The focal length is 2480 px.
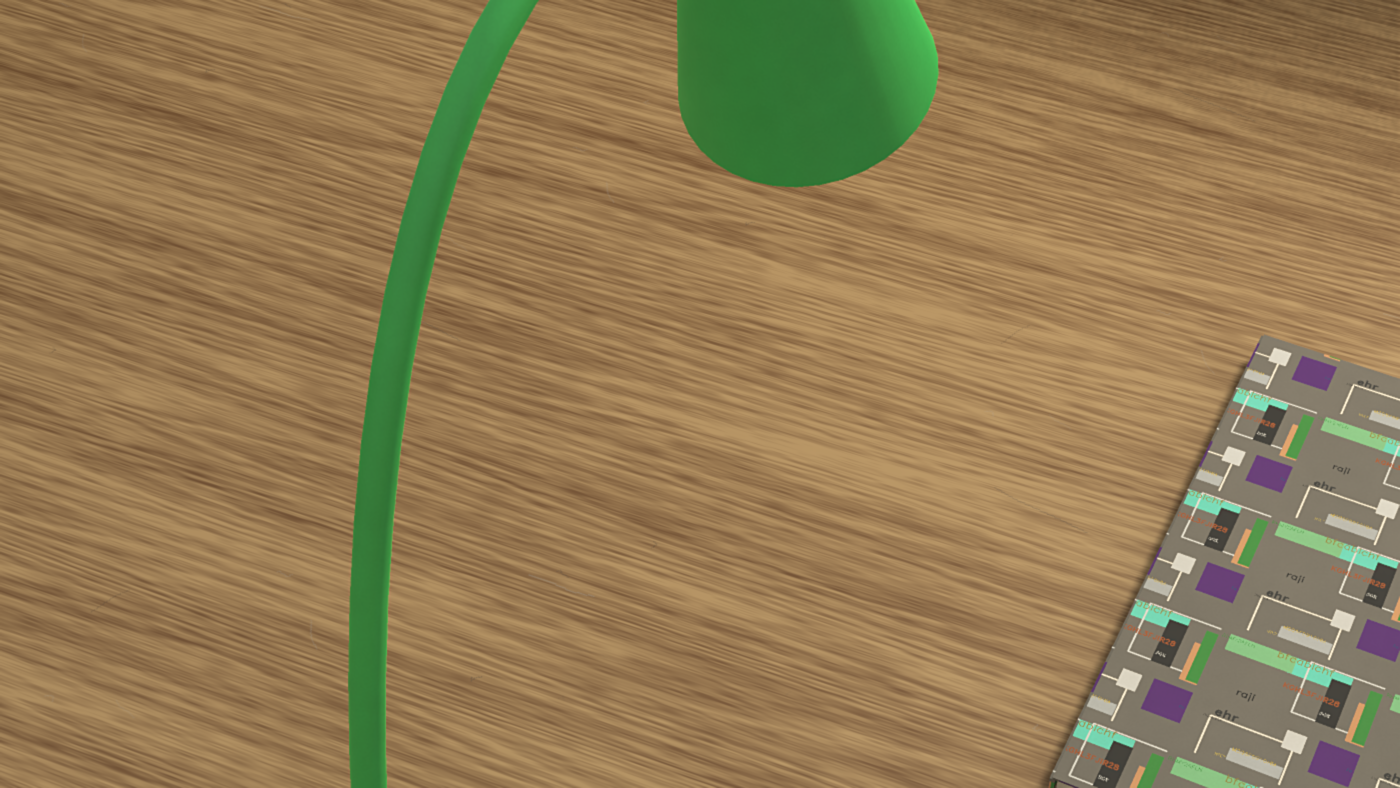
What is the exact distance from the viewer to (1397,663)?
0.893 metres

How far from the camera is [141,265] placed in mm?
1052

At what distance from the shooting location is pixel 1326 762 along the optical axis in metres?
0.863

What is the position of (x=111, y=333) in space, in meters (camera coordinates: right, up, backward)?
(-0.242, 0.025, -1.023)

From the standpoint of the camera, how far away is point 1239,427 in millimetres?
974

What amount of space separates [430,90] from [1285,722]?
49.1 cm

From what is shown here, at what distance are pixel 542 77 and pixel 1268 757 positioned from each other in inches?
18.64

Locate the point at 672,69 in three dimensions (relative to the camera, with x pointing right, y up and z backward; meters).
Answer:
(-0.013, 0.150, -1.147)

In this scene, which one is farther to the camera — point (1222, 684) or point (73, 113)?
point (73, 113)

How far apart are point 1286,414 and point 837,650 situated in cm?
21.1

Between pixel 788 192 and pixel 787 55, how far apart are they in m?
0.455

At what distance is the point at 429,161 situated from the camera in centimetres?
55.1

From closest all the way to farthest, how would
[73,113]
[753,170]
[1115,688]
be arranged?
[753,170] < [1115,688] < [73,113]

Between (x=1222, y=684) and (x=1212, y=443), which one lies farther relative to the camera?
(x=1212, y=443)

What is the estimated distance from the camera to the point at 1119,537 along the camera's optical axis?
95.0cm

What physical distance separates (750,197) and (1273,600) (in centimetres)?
30.2

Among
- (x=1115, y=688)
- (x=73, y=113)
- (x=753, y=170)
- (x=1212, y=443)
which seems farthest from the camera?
(x=73, y=113)

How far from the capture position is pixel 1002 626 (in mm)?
920

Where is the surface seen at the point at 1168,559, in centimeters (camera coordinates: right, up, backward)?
(17.5, -6.2, -92.6)

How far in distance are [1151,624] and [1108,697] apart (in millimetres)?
39

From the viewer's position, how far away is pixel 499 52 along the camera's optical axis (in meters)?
0.547

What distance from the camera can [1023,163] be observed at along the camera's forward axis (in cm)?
110.3
